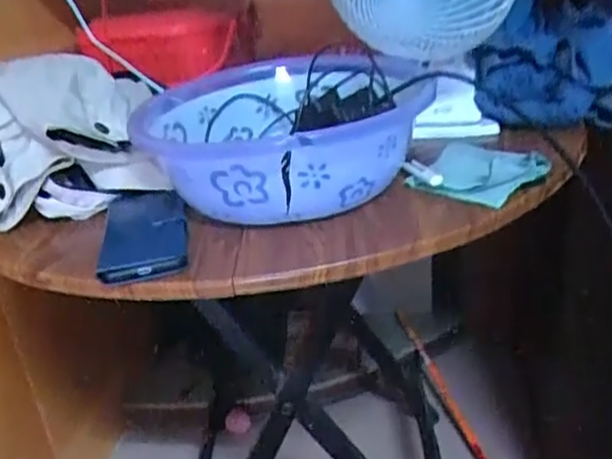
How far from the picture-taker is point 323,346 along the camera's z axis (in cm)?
138.8

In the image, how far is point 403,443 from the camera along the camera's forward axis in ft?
4.266

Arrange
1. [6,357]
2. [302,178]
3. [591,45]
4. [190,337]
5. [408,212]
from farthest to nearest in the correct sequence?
[190,337]
[6,357]
[591,45]
[408,212]
[302,178]

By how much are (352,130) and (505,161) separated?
178mm

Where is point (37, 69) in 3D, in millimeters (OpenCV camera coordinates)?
(-305, -181, 725)

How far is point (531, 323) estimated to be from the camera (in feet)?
3.788

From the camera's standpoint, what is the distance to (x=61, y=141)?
24.82 inches

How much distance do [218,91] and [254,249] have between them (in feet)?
0.903

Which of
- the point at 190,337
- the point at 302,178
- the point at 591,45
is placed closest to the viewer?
the point at 302,178

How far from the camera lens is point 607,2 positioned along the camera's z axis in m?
0.764

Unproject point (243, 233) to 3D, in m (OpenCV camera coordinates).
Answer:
(-0.057, 0.004, 0.589)

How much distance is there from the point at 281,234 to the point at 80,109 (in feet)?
0.827

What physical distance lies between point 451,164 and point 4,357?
91.4 centimetres

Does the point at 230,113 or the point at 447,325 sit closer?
the point at 230,113

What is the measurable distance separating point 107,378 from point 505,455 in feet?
2.597

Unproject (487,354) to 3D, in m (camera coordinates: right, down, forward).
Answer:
(0.329, 0.227, 1.193)

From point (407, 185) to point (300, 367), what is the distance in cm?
82.4

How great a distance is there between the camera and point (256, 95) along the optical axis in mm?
772

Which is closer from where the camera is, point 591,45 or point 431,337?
point 591,45

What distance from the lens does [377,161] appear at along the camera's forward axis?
1.903ft

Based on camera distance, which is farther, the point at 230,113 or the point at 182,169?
the point at 230,113

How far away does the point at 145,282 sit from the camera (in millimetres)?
541

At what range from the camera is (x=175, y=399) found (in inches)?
55.23
